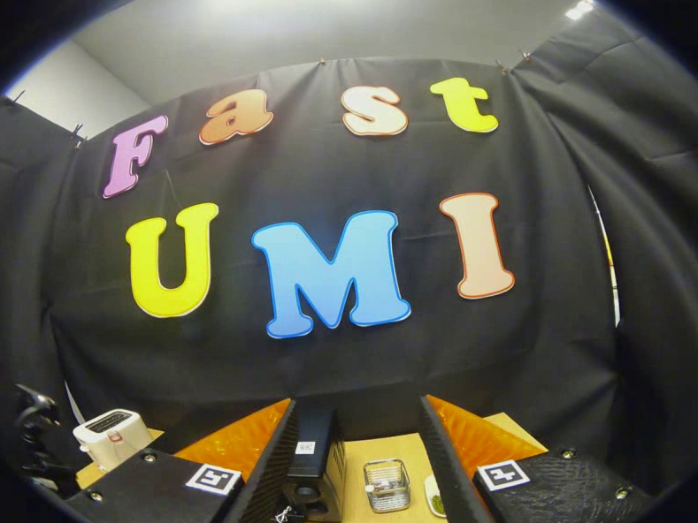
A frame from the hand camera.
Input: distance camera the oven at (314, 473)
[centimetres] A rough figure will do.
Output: 28 cm
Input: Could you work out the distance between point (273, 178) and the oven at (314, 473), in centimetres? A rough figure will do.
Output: 70 cm
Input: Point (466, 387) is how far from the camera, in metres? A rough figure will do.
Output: 0.59 m
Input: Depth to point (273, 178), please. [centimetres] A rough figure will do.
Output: 67 cm
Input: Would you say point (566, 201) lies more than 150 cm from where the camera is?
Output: No
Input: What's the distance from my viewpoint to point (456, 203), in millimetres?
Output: 668 mm
